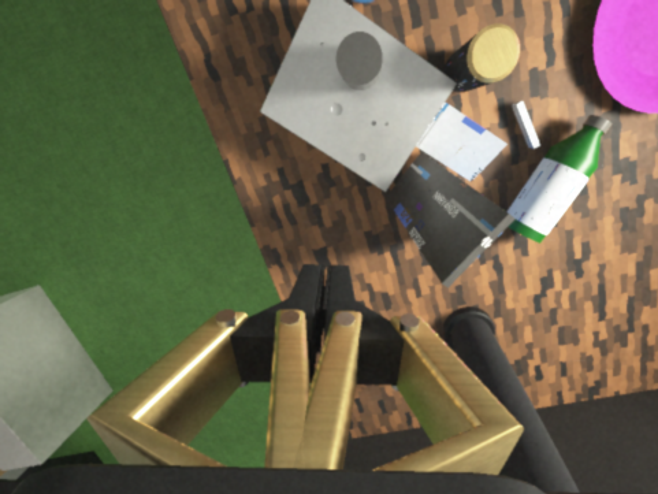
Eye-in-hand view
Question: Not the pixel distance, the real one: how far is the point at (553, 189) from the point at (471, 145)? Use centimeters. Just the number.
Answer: 13

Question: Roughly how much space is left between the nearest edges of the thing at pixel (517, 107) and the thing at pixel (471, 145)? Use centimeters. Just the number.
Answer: 3

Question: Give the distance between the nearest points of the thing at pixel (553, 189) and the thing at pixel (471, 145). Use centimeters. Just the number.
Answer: 6

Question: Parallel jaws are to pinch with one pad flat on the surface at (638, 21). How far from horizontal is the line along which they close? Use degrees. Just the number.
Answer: 90

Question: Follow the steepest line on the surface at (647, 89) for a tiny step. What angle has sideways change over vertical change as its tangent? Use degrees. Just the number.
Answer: 67

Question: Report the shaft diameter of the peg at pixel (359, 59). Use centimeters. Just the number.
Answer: 5

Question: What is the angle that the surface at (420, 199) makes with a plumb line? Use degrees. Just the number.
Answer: 13

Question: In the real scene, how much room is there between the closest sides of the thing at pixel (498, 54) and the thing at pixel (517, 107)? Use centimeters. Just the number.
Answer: 6

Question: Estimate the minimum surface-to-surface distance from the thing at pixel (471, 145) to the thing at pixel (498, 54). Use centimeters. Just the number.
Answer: 2

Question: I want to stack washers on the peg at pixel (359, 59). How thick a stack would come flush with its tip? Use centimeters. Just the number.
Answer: 6

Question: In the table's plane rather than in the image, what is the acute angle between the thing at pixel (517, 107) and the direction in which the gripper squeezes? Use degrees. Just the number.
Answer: 57

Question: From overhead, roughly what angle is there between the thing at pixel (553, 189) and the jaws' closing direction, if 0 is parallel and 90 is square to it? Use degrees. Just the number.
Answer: 66

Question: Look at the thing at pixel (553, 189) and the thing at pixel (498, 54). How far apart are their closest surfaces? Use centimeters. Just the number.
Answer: 14

